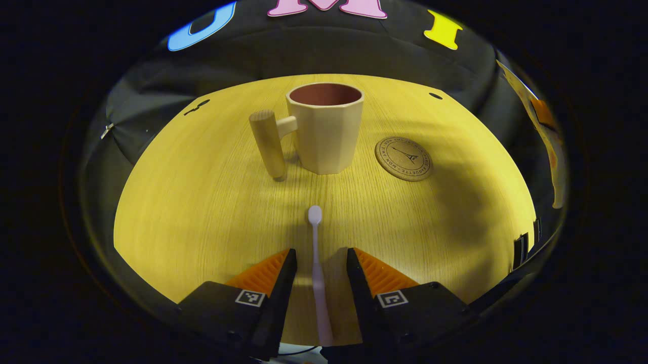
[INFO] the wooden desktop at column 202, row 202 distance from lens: 17.1 cm
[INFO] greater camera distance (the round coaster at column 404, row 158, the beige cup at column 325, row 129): the round coaster
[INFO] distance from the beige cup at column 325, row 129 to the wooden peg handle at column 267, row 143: 5.0 cm
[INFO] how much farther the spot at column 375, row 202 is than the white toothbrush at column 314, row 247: 2.8 cm
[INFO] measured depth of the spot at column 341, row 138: 14.0 cm
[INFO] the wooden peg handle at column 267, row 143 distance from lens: 12.6 cm
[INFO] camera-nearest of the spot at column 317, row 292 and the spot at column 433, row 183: the spot at column 317, row 292
